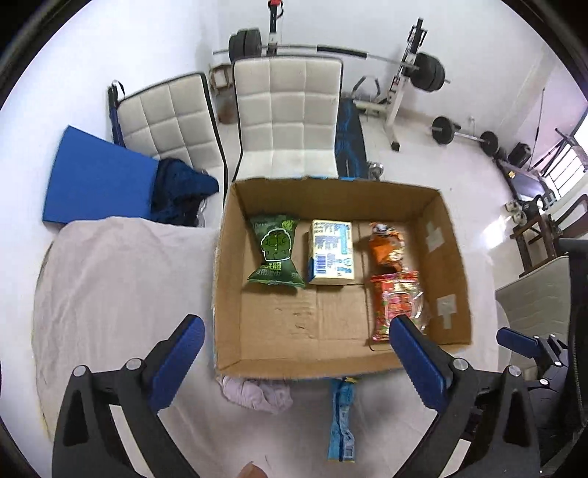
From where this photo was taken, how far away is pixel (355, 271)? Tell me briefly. Around 36.1 cm.
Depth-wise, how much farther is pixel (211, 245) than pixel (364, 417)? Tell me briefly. About 10.5 cm.
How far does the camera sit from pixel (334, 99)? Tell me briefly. About 68.6 cm from the camera.
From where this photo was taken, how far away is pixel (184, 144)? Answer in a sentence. I'd estimate 72.6 cm.
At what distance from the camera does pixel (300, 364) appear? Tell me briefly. Depth: 27.4 cm.
